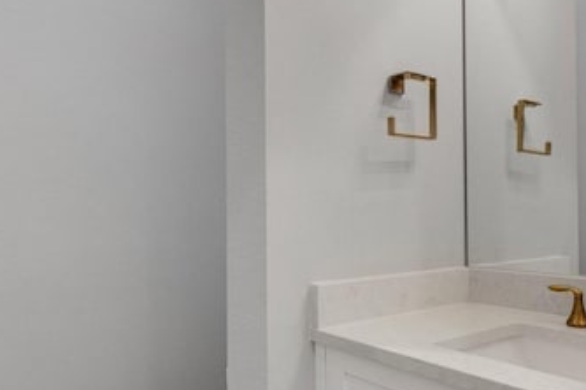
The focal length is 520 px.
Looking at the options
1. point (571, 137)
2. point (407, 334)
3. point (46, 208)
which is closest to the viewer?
point (407, 334)

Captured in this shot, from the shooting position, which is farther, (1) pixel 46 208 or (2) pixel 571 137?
(1) pixel 46 208

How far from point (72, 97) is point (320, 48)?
109cm

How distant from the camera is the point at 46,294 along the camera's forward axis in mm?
1866

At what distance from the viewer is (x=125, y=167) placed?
203cm

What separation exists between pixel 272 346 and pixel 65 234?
1.08 meters

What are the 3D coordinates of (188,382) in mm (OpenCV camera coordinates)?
(-411, 755, 2148)

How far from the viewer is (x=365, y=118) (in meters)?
1.29

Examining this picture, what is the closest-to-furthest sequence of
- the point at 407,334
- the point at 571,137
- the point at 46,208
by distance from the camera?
the point at 407,334, the point at 571,137, the point at 46,208

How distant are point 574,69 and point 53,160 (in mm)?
1662

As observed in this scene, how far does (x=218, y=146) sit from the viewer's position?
2.24 m

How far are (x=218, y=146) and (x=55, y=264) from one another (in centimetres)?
75

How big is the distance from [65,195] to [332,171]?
1.10 m

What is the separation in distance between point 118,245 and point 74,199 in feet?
0.72

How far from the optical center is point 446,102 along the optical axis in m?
1.47

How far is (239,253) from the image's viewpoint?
1.21m

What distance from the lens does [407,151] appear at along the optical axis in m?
1.38

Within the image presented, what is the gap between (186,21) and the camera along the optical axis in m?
2.18

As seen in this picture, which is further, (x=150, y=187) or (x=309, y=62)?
(x=150, y=187)

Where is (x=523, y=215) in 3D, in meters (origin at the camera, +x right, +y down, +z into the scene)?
(0.64, 0.06, 1.39)

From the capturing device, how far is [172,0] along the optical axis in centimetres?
215

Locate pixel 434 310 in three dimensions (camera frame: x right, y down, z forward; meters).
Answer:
(0.38, 0.31, 1.36)
